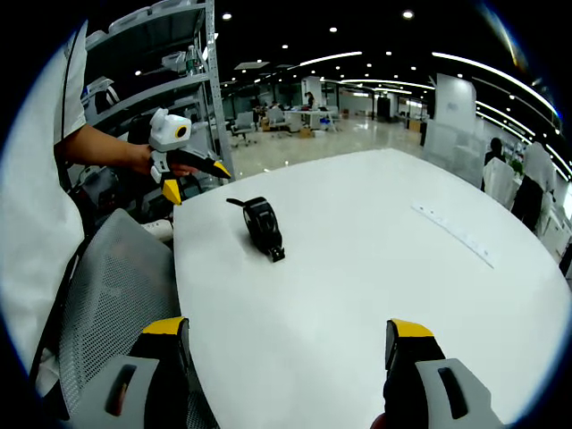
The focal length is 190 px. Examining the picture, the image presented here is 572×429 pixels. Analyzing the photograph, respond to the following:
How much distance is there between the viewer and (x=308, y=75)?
15.440 feet

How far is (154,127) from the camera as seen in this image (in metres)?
0.247

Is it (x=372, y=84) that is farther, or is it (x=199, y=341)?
(x=372, y=84)

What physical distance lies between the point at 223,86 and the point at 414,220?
260.02 inches

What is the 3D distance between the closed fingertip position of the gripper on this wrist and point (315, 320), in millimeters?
122

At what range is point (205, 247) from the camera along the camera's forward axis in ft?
1.230

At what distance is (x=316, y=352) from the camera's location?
0.627ft

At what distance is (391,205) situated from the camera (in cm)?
41.6

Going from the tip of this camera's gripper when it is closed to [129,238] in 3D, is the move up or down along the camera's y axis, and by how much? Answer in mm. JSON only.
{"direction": "up", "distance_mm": 42}

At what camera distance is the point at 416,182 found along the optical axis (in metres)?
0.508

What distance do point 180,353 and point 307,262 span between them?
0.842 ft

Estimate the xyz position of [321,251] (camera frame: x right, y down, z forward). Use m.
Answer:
(0.058, 0.043, 0.326)

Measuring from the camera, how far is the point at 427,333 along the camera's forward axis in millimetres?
71

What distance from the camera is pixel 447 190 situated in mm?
464

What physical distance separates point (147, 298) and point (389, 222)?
1.565ft

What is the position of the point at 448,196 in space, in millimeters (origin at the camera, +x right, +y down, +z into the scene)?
(505, -98, 435)

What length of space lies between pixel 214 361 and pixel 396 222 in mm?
416

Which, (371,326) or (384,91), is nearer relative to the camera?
(371,326)

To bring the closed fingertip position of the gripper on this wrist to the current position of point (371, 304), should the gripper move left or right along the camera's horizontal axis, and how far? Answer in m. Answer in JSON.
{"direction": "right", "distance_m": 0.113}

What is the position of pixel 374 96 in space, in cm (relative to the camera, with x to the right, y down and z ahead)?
(274.1, -416.5, 455.0)

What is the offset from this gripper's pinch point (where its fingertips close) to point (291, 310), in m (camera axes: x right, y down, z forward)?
(0.001, 0.052, 0.115)

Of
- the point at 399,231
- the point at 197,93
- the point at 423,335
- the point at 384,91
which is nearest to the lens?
the point at 423,335

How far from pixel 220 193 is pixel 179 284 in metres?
0.357

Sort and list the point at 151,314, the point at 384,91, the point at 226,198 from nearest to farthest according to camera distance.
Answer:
the point at 151,314 < the point at 226,198 < the point at 384,91

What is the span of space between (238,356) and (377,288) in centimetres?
21.7

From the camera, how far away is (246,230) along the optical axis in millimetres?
410
